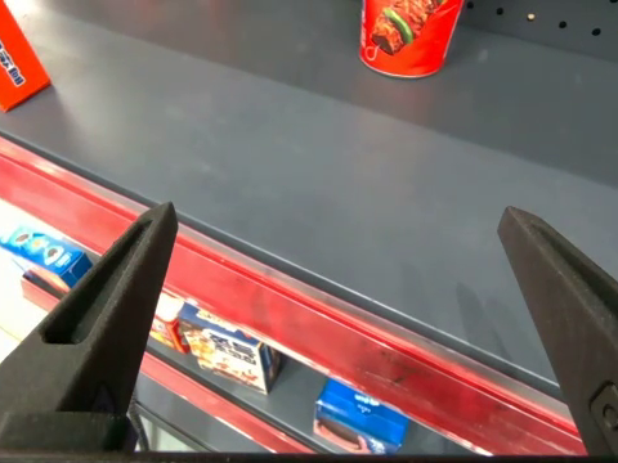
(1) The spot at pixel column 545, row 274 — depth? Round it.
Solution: 10 centimetres.
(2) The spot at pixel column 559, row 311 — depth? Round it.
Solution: 10 centimetres.
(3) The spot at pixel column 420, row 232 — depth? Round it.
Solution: 25 centimetres.
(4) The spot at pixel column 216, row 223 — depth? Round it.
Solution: 25 centimetres.
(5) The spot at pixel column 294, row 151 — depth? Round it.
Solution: 28 centimetres.
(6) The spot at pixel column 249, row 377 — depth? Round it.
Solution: 56 centimetres.
